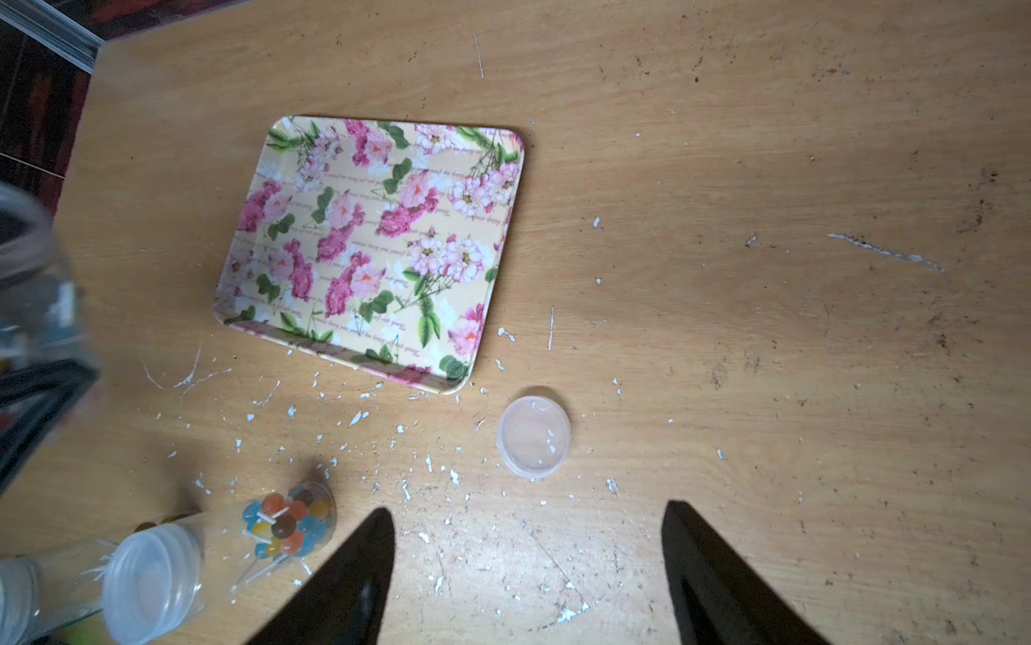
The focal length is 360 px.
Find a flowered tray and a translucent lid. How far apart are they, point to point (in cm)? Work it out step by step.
Flowered tray: at (360, 274), depth ≈ 33.7 cm
Translucent lid: at (535, 422), depth ≈ 27.3 cm
Gap across the image ≈ 19.6 cm
Depth gap = 33.7 - 27.3 = 6.4 cm
Straight-line distance = √(gap across the image² + depth gap²) = √(19.6² + 6.4²) = 20.6 cm
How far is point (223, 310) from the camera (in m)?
0.367
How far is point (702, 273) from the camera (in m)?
0.259
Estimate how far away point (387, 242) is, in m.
0.334
